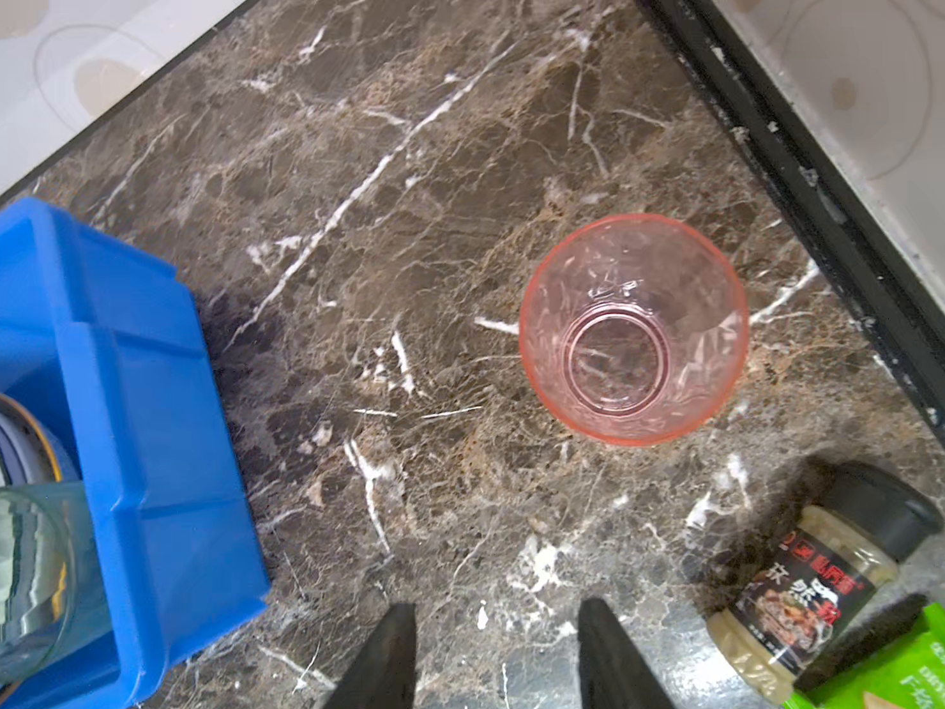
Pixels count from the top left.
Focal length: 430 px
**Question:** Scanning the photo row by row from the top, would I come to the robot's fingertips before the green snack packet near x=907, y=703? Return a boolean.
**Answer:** True.

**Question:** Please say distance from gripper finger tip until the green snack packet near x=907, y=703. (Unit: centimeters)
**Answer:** 22.0cm.

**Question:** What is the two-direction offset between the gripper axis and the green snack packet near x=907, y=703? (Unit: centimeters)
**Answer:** Right by 18.1cm; down by 11.6cm.

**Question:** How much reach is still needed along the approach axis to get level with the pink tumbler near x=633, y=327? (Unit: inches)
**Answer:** 6.8in.

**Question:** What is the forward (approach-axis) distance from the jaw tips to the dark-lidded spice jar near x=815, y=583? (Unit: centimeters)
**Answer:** 6.6cm.

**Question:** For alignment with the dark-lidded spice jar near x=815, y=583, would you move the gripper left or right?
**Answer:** Right.

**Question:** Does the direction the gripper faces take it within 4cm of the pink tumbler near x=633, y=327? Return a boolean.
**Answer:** False

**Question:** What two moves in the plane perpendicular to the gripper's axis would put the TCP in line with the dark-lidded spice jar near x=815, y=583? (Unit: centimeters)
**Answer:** Right by 13.9cm; down by 7.1cm.

